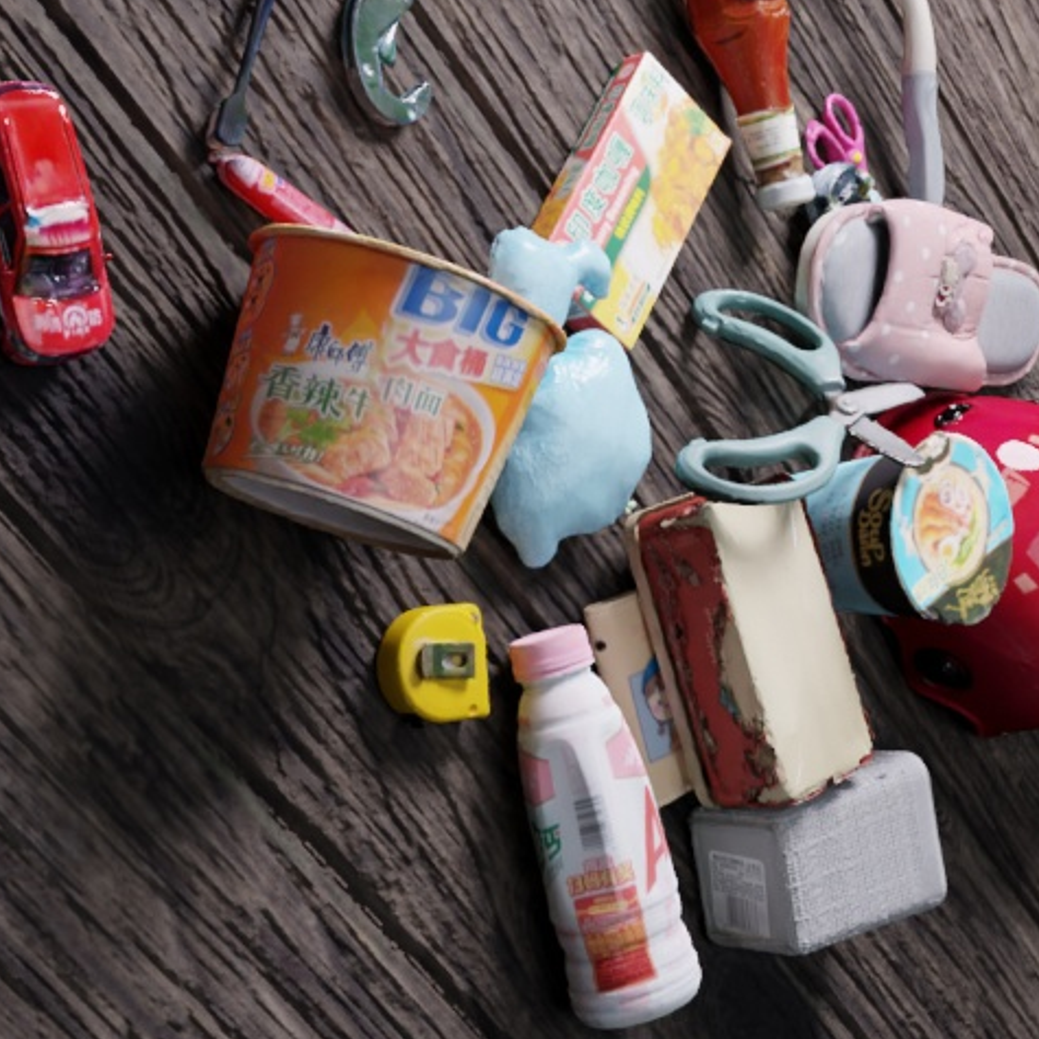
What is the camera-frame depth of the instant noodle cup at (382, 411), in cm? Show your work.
Opposite edges: (230, 344), (515, 438)
True span parallel to the image plane: about 13.5 cm
Apparent span = sqrt((515 - 230)^2 + (438 - 344)^2) = 300 px
Focal length: about 2010 px
Depth = focal length * true span / apparent span = 2010 * 13.5 / 300 = 90.5 cm
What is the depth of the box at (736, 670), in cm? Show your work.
Opposite edges: (697, 495), (789, 806)
True span parallel to the image plane: about 17.4 cm
Apparent span = sqrt((789 - 697)^2 + (806 - 495)^2) = 324 px
Depth = focal length * true span / apparent span = 2010 * 17.4 / 324 = 107.9 cm
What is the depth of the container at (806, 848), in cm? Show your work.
Opposite edges: (699, 896), (936, 817)
True span parallel to the image plane: about 13.9 cm
Apparent span = sqrt((936 - 699)^2 + (896 - 817)^2) = 250 px
Depth = focal length * true span / apparent span = 2010 * 13.9 / 250 = 111.8 cm
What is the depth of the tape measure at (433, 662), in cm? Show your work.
Opposite edges: (433, 605), (433, 723)
True span parallel to the image plane: about 5.8 cm
Apparent span = 723 - 605 = 118 px
Depth = focal length * true span / apparent span = 2010 * 5.8 / 118 = 98.8 cm
